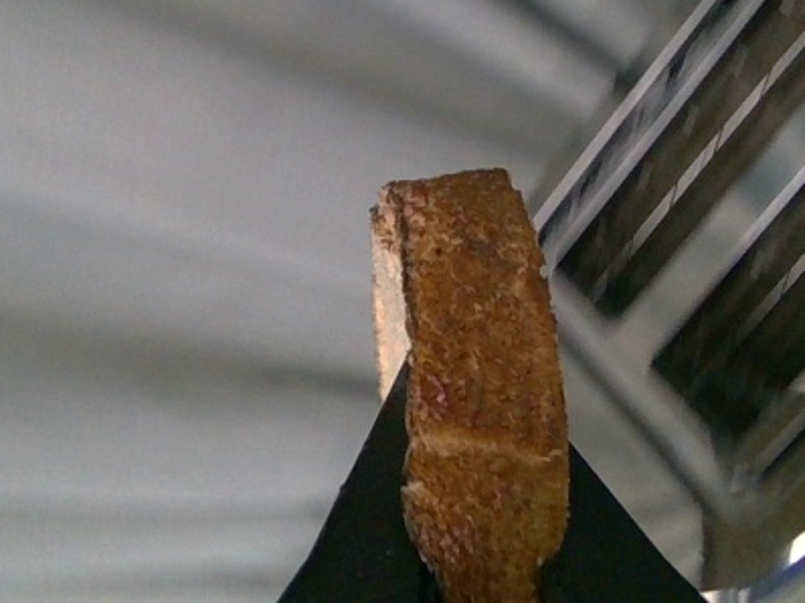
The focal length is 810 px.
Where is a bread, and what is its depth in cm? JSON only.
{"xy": [464, 298], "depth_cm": 7.8}
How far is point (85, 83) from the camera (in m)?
0.313
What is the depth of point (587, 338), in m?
0.260
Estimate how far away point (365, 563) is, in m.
0.065
